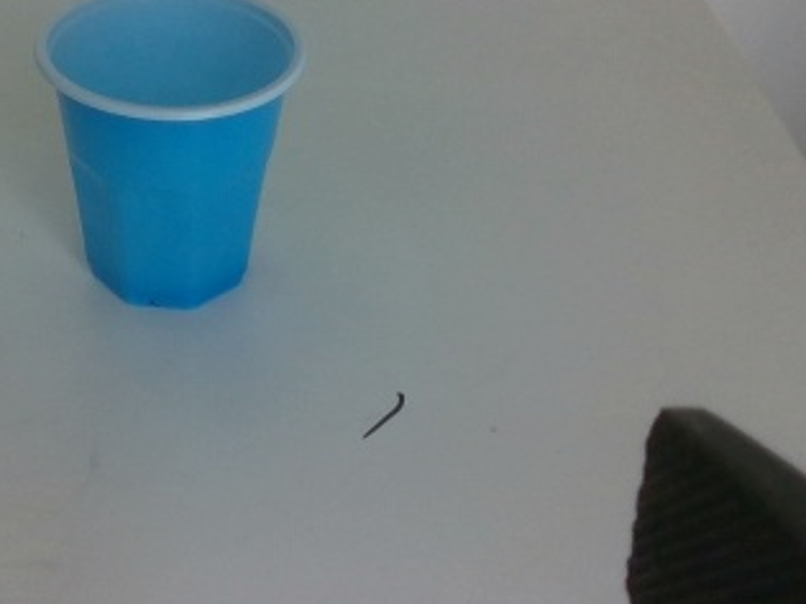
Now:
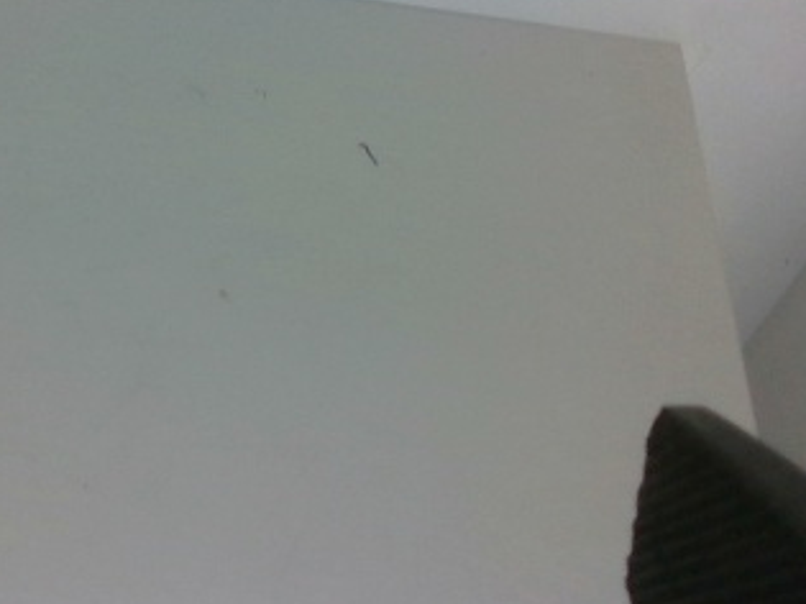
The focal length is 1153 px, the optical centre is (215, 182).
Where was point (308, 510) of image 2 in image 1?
[263, 217]
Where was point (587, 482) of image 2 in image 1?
[584, 185]
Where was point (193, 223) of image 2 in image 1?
hidden
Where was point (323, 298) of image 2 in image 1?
hidden
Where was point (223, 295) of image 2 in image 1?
hidden
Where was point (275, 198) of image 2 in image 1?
hidden
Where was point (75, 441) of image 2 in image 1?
out of view
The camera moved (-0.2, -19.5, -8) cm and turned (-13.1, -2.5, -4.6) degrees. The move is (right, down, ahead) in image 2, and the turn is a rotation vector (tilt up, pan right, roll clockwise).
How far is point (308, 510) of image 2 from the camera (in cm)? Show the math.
In image 1: (263, 217)
Lens distortion: small
With the camera's turn undone = (263, 217) rotated by (13.1, 2.5, 4.6) degrees = (323, -44)
Shift in y = -44 - 510 = -554 px
Pixels from centre = -44 - 182 = -226 px
Depth = (focal length · move down - pixels from centre · move ahead) / shift = (1153 · (-19.5) - (-226) · (-8)) / (-554) = (-22483.5 - 1808) / (-554) = -24291.5 / (-554) = 43.8 cm
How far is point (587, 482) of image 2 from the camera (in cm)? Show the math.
In image 1: (584, 185)
Lens distortion: small
With the camera's turn undone = (584, 185) rotated by (13.1, 2.5, 4.6) degrees = (659, -52)
Shift in y = -52 - 482 = -534 px
Pixels from centre = -52 - 182 = -234 px
Depth = (focal length · move down - pixels from centre · move ahead) / shift = (1153 · (-19.5) - (-234) · (-8)) / (-534) = (-22483.5 - 1872) / (-534) = -24355.5 / (-534) = 45.6 cm
